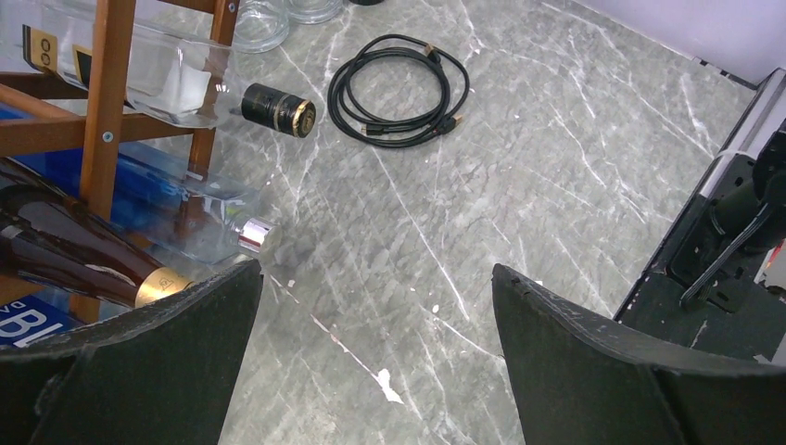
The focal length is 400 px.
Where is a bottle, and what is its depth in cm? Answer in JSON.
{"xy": [64, 250], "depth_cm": 24.0}
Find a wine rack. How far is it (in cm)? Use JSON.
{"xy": [58, 130], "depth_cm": 25.4}
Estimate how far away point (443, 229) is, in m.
0.423
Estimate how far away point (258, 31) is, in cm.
54.8
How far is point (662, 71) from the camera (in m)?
0.539
